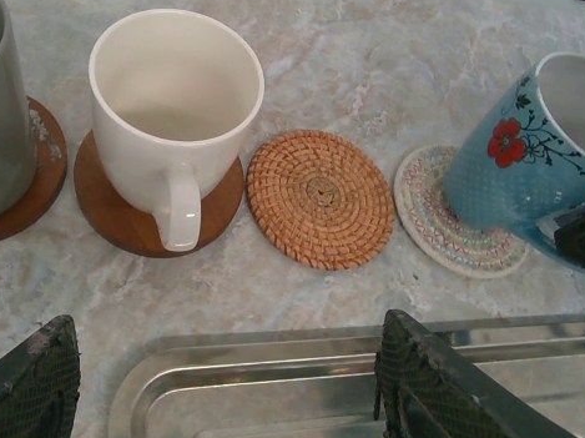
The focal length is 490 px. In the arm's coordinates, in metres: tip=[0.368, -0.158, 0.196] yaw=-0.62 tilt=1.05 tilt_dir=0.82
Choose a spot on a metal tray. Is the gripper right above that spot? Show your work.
Metal tray: at (268, 404)
Where the gripper would land: (147, 420)
Gap right in the picture ≈ 0.065 m
Gap up in the picture ≈ 0.008 m
Picture right, in the arm's axes = (cos(yaw), sin(yaw)) = (cos(-0.62), sin(-0.62)) = (0.814, -0.581)
Picture up, in the arm's axes = (-sin(yaw), cos(yaw)) = (0.581, 0.814)
Move = gap right × picture right + gap up × picture up = 0.065 × (0.814, -0.581) + 0.008 × (0.581, 0.814) = (0.058, -0.031) m
Goal = tip + move = (0.368, -0.158) + (0.058, -0.031) = (0.426, -0.189) m
Length of the move = √(0.058² + (-0.031)²) = 0.066 m
Lined up (within 0.02 m)? 0.066 ≥ 0.02, so no
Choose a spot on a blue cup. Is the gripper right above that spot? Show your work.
Blue cup: at (540, 161)
Where the gripper would land: (147, 420)
Gap right in the picture ≈ 0.192 m
Gap up in the picture ≈ 0.117 m
Picture right, in the arm's axes = (cos(yaw), sin(yaw)) = (cos(-0.62), sin(-0.62)) = (0.814, -0.581)
Picture up, in the arm's axes = (-sin(yaw), cos(yaw)) = (0.581, 0.814)
Move = gap right × picture right + gap up × picture up = 0.192 × (0.814, -0.581) + 0.117 × (0.581, 0.814) = (0.224, -0.016) m
Goal = tip + move = (0.368, -0.158) + (0.224, -0.016) = (0.592, -0.174) m
Length of the move = √(0.224² + (-0.016)²) = 0.225 m
Lined up (within 0.02 m)? 0.225 ≥ 0.02, so no
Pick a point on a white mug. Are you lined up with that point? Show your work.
White mug: at (177, 81)
Where the gripper would land: (147, 420)
Gap right in the picture ≈ -0.002 m
Gap up in the picture ≈ 0.164 m
Picture right, in the arm's axes = (cos(yaw), sin(yaw)) = (cos(-0.62), sin(-0.62)) = (0.814, -0.581)
Picture up, in the arm's axes = (-sin(yaw), cos(yaw)) = (0.581, 0.814)
Move = gap right × picture right + gap up × picture up = -0.002 × (0.814, -0.581) + 0.164 × (0.581, 0.814) = (0.094, 0.135) m
Goal = tip + move = (0.368, -0.158) + (0.094, 0.135) = (0.462, -0.023) m
Length of the move = √(0.094² + 0.135²) = 0.165 m
Lined up (within 0.02 m)? 0.165 ≥ 0.02, so no
